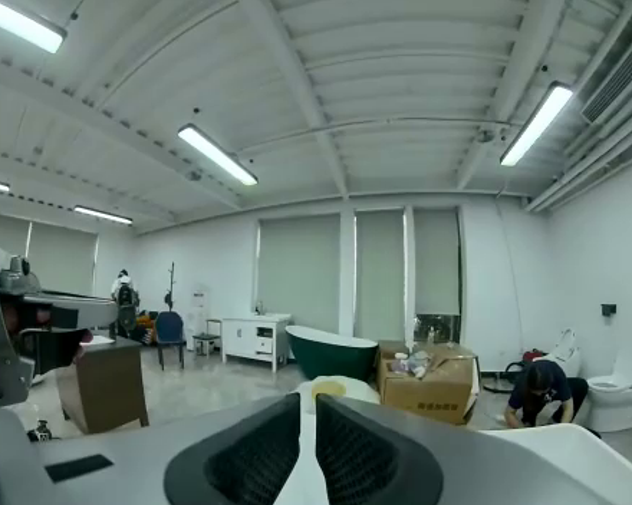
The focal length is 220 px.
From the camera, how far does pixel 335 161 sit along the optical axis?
2563 mm

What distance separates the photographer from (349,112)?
1.999 metres

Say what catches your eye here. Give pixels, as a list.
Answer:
- white tub [598,452]

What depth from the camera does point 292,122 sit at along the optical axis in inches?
84.11

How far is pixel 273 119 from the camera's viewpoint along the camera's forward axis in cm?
209.0

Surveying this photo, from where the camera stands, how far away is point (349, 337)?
113.17 inches

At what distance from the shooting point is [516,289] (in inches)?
96.32

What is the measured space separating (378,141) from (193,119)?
1983mm

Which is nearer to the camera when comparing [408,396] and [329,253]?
[408,396]

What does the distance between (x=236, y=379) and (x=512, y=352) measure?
386.0 cm

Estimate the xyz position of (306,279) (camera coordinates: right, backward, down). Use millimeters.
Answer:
(-152, -3513, 429)

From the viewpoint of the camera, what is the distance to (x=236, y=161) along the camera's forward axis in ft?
7.524

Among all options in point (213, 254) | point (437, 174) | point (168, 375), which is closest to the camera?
point (168, 375)

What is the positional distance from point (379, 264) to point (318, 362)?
1.717 metres

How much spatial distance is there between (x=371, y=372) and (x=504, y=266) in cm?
244.7

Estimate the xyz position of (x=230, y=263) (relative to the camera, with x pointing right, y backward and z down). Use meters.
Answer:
(-1.577, -3.869, 0.170)

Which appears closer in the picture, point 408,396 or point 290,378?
point 408,396

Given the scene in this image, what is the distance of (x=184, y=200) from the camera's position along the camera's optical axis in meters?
3.770
